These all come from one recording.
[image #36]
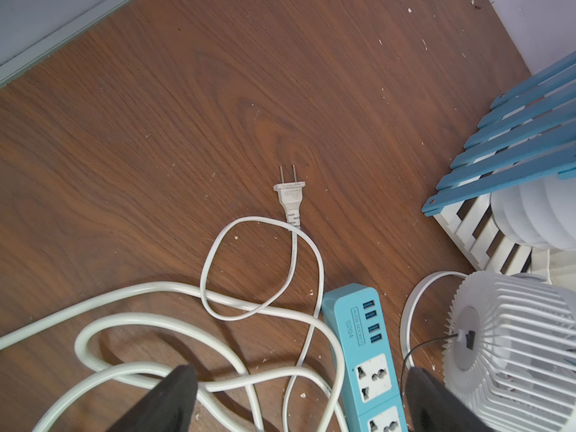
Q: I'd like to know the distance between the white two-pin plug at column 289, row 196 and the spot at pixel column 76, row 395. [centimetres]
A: around 21.3cm
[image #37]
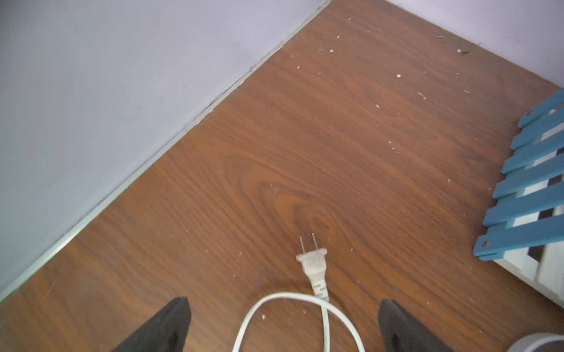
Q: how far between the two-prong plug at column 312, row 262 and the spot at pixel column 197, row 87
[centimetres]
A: around 24.3cm
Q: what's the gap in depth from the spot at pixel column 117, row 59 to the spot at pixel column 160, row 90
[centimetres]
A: around 4.7cm
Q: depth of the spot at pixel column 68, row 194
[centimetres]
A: around 19.7cm
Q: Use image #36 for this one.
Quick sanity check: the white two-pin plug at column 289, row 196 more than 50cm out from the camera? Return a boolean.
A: false
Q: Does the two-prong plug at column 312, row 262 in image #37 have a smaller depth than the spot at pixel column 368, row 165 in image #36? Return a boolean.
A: true
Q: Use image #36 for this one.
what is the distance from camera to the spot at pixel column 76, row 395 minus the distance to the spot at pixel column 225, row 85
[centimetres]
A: around -7.2cm
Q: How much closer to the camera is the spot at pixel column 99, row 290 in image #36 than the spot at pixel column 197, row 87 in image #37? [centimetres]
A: 6.2cm
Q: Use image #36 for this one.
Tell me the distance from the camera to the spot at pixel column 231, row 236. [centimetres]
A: around 22.8cm
